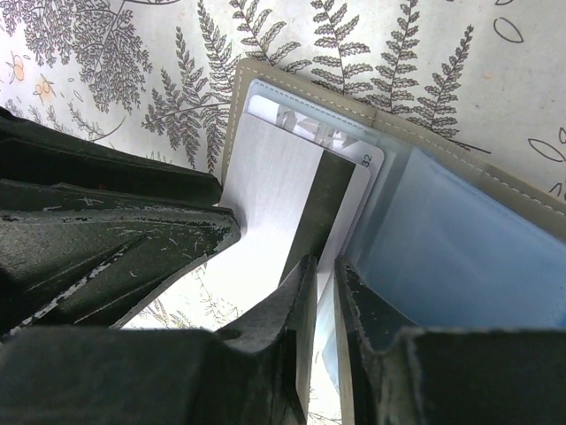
Suppose the credit card at pixel (276, 177) leans over sideways onto the wallet at pixel (496, 257). Which side of the credit card at pixel (276, 177) should be propped, left or right, camera's view?
Right.
Which side of the wallet at pixel (496, 257) is the midpoint between the wallet at pixel (496, 257) and the credit card at pixel (276, 177), left or right?
Left.
